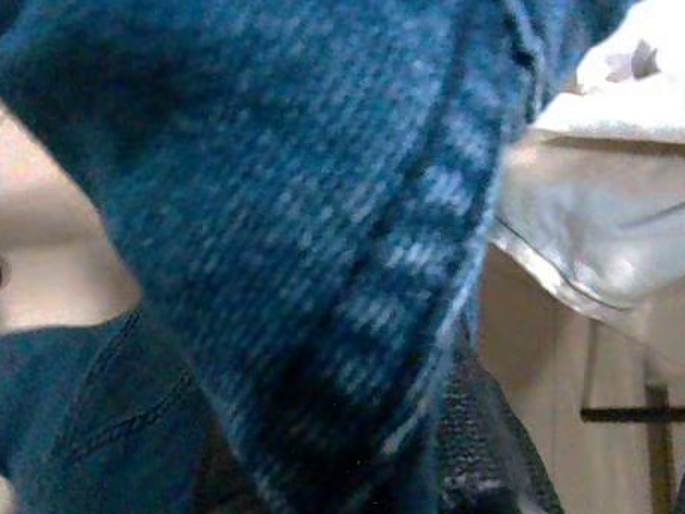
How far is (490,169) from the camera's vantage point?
0.208 feet

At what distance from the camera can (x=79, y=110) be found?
0.198 ft

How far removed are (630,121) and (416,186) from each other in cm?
26.8

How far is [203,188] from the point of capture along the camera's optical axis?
57 millimetres

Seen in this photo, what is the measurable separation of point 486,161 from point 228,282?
29 mm

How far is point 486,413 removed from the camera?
64 mm

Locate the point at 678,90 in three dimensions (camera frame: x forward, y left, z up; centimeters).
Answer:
(29.3, -15.8, 7.9)

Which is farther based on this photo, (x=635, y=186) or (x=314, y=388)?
(x=635, y=186)

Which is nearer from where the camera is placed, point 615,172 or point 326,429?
point 326,429

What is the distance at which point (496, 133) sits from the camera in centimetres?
6.4

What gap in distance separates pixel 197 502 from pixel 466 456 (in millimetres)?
28

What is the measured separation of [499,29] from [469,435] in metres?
0.04

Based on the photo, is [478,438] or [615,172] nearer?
[478,438]

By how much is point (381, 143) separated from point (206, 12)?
0.02 m

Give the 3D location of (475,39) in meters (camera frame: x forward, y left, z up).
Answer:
(0.063, -0.014, 0.023)

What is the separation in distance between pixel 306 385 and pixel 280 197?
0.058 feet

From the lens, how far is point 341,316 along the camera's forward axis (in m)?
0.06

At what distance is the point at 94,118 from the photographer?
2.36 inches

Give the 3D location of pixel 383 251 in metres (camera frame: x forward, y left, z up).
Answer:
(0.057, -0.004, 0.001)

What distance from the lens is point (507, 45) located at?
0.217ft

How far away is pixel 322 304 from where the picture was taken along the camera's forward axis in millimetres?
55
